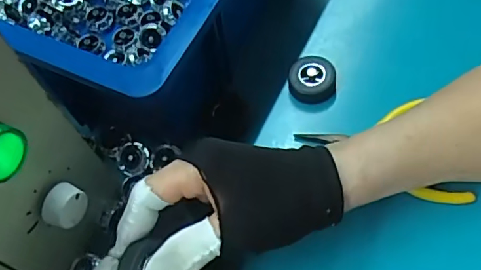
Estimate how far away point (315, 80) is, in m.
0.392
